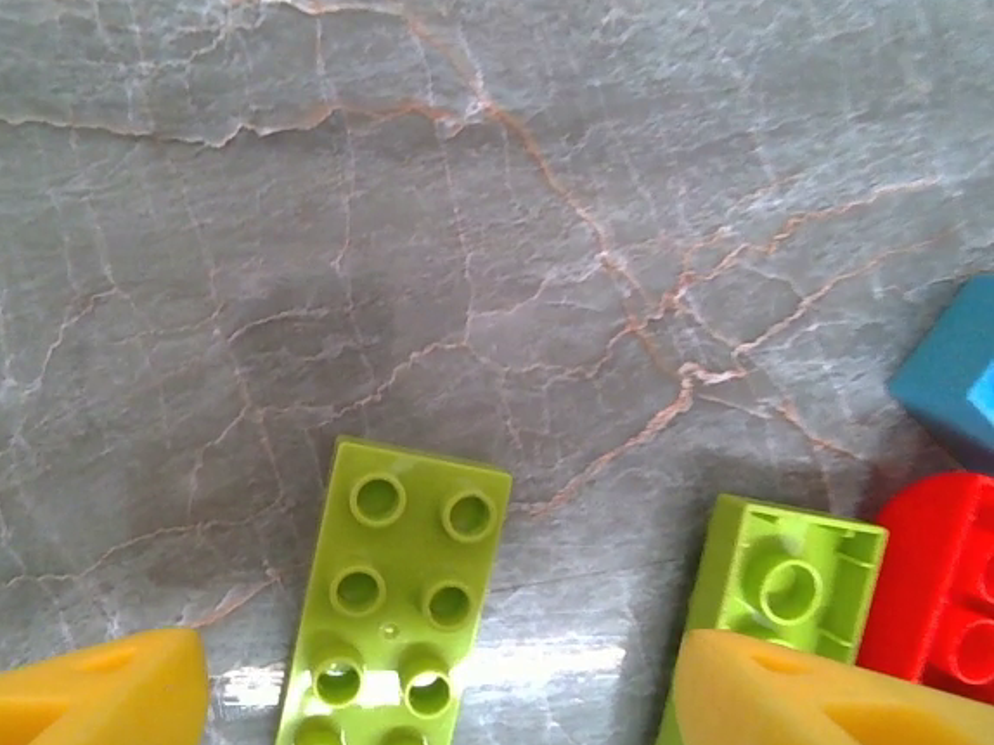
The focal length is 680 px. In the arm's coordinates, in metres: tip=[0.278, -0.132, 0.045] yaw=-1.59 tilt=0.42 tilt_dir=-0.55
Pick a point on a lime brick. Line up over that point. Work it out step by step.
Lime brick: at (388, 624)
Spot straight below the gripper: (410, 598)
Error right in the picture ≈ -0.004 m
Error up in the picture ≈ -0.005 m
Picture right, in the arm's axes = (cos(yaw), sin(yaw)) = (cos(-1.59), sin(-1.59)) = (-0.019, -1.000)
Picture up, in the arm's axes = (-sin(yaw), cos(yaw)) = (1.000, -0.019)
Move = error right · picture right + error up · picture up = -0.004 · (-0.019, -1.000) + (-0.005) · (1.000, -0.019) = (-0.005, 0.004) m
Target = tip + move = (0.278, -0.132) + (-0.005, 0.004) = (0.273, -0.128) m
Distance to move = √((-0.005)² + 0.004²) = 0.006 m
Already lined up (within 0.02 m)? 0.006 < 0.02, so yes
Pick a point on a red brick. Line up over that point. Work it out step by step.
Red brick: at (942, 581)
Spot straight below the gripper: (410, 598)
Error right in the picture ≈ 0.096 m
Error up in the picture ≈ -0.001 m
Picture right, in the arm's axes = (cos(yaw), sin(yaw)) = (cos(-1.59), sin(-1.59)) = (-0.019, -1.000)
Picture up, in the arm's axes = (-sin(yaw), cos(yaw)) = (1.000, -0.019)
Move = error right · picture right + error up · picture up = 0.096 · (-0.019, -1.000) + (-0.001) · (1.000, -0.019) = (-0.003, -0.096) m
Target = tip + move = (0.278, -0.132) + (-0.003, -0.096) = (0.275, -0.228) m
Distance to move = √((-0.003)² + (-0.096)²) = 0.096 m
Already lined up (within 0.02 m)? 0.096 ≥ 0.02, so no
